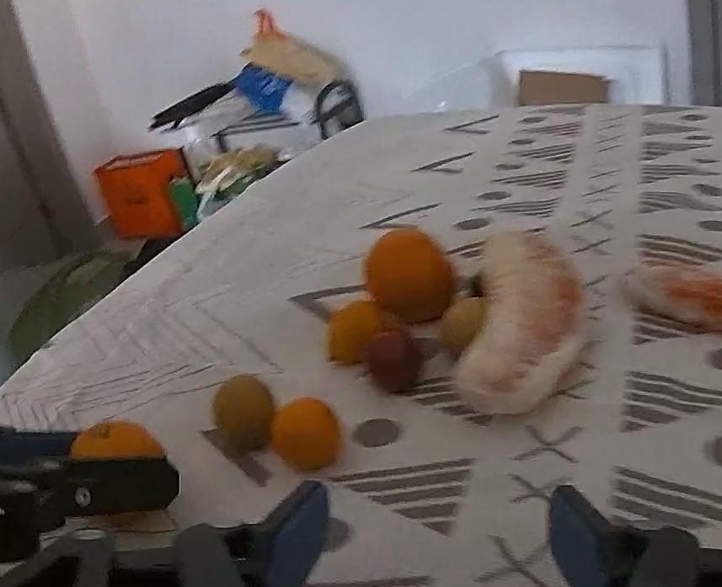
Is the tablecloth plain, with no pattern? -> No, it has a dark geometric pattern.
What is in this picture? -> Several small round fruits and pieces of peeled citrus lie on a patterned tablecloth near dark gripper parts, with a pile of household clutter against a white wall behind.
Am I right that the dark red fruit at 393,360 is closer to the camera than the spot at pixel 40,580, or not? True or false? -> false
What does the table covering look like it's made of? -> It looks like it's made of printed fabric.
